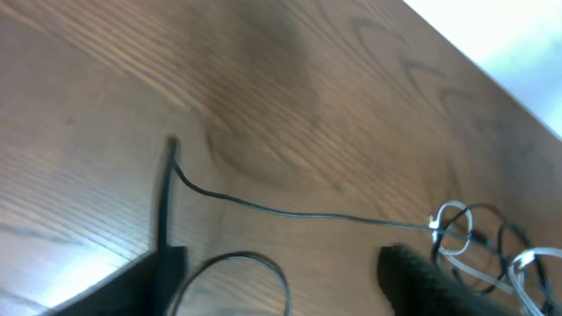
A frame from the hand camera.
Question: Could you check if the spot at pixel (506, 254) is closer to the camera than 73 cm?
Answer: yes

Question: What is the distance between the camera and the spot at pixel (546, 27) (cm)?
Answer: 43.2 cm

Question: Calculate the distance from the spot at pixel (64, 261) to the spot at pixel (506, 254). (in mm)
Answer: 702 mm

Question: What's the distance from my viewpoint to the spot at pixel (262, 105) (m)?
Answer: 0.379 m

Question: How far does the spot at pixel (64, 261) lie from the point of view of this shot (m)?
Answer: 0.289 m

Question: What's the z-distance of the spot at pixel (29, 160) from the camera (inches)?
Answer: 11.2 in

